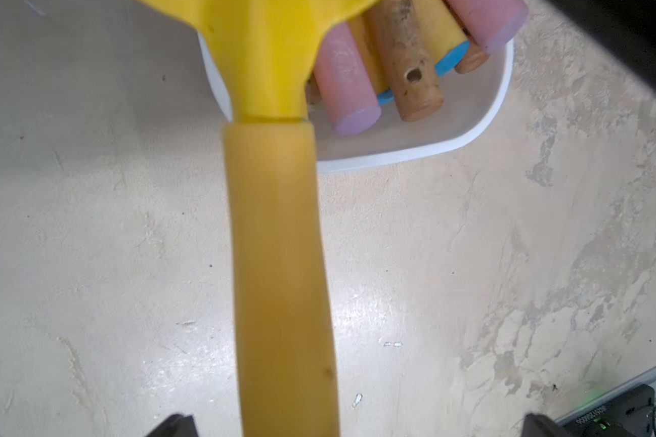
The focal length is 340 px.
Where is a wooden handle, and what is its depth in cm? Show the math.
Pixel: (391, 16)
Edge pixels: (381, 60), (425, 45)
Size in pixels = sqrt((425 - 381)**2 + (60 - 45)**2) = 46 px
Actual size ~ 2.0 cm
Distance from the camera = focal length * actual size / size in pixels = 340 * 2.0 / 46 = 14.8 cm
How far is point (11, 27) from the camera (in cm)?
16.0
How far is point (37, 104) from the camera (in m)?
0.168
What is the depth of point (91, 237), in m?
0.188
